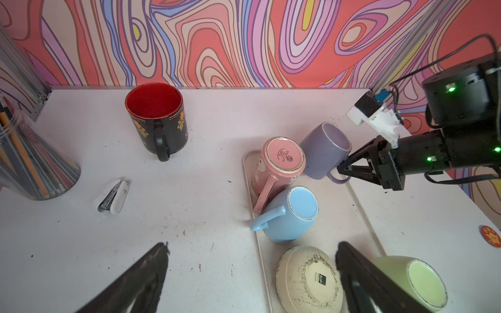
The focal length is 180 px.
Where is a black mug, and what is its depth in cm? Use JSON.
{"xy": [154, 101], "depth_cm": 39.9}
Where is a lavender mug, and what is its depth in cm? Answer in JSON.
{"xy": [326, 146], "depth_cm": 34.2}
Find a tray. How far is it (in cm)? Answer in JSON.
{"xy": [341, 223], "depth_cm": 39.8}
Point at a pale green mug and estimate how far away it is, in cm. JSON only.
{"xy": [416, 277], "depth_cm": 26.0}
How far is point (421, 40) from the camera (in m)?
0.643
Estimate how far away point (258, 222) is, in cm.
30.8
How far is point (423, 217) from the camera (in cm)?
45.1
